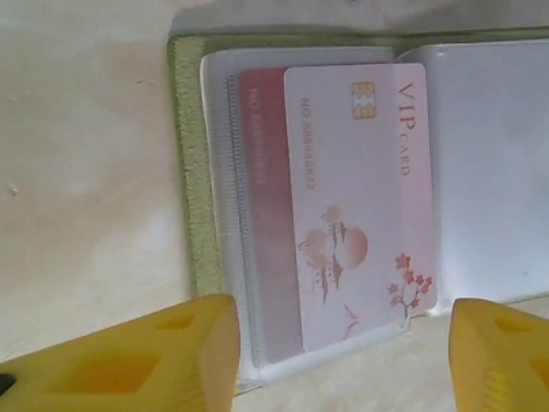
If the pale pink card at <356, 206> tows the red card at <260, 206> behind it, which way is the pair heading in the image, right or left?

right

Moving rightward in the image from the red card at <260, 206>, is the gripper heading away from or toward the pale pink card at <356, 206>?

toward

